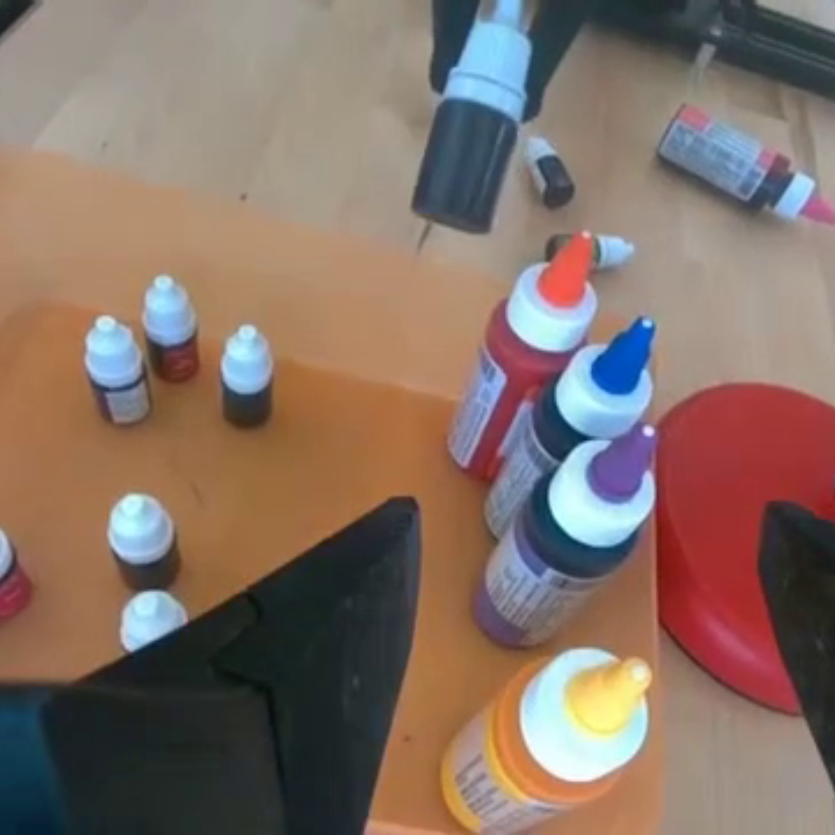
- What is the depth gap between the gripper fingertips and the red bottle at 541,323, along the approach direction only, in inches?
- around 5.6 in
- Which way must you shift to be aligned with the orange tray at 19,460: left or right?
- left
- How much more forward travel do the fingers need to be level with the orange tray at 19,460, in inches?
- around 5.6 in
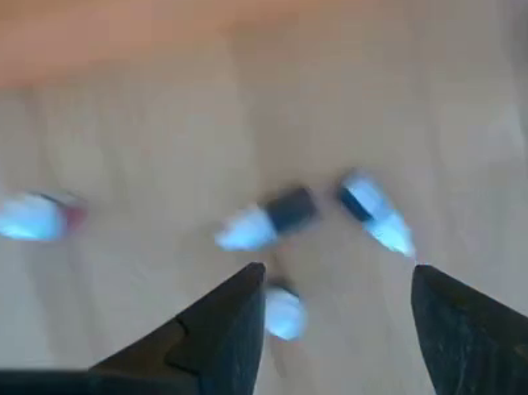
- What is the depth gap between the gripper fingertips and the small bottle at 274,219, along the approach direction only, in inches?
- around 3.5 in
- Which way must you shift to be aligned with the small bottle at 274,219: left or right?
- left
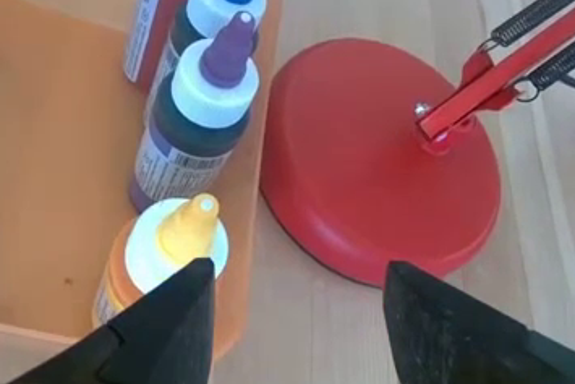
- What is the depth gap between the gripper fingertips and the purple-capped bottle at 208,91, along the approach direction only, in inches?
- around 2.9 in
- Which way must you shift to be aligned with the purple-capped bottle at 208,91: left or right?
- left
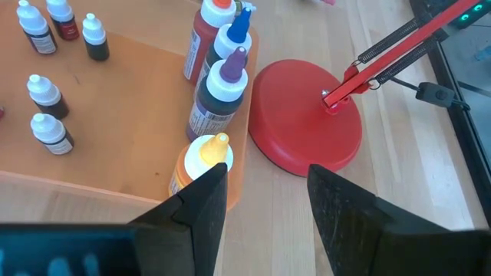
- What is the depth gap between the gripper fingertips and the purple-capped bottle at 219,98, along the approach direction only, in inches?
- around 3.0 in
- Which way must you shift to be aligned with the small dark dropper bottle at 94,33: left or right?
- left
